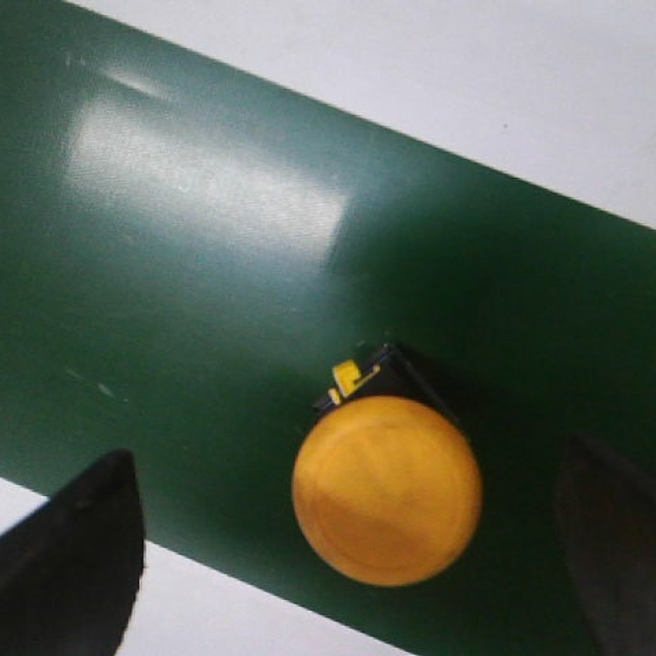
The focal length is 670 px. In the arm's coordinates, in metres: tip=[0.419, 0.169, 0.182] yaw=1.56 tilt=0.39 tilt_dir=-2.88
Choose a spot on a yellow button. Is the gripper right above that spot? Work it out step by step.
Yellow button: pixel (384, 474)
Spot straight below the gripper: (364, 473)
Offset right in the image ≈ 0.004 m
Offset up in the image ≈ -0.001 m
Image right, in the arm's axes = (cos(yaw), sin(yaw)) = (cos(1.56), sin(1.56)) = (0.011, 1.000)
Image up, in the arm's axes = (-sin(yaw), cos(yaw)) = (-1.000, 0.011)
Move = offset right × image right + offset up × image up = 0.004 × (0.011, 1.000) + (-0.001) × (-1.000, 0.011) = (0.001, 0.004) m
New position = tip + move = (0.419, 0.169) + (0.001, 0.004) = (0.420, 0.173) m
Distance to move = √(0.001² + 0.004²) = 0.004 m
Lined up (within 0.02 m)? 0.004 < 0.02, so yes
